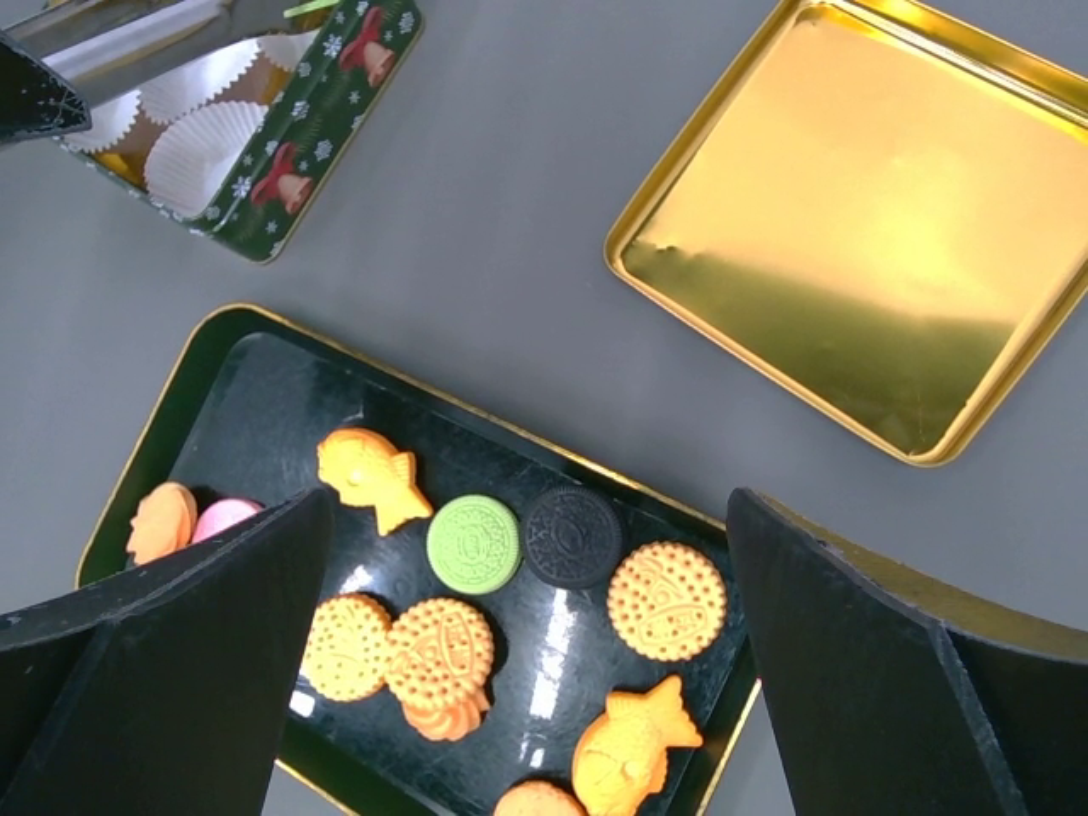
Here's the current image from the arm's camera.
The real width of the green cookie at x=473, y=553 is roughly 1.7in.
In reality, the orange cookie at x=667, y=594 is 1.9in wide.
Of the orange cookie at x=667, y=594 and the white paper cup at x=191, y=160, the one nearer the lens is the orange cookie.
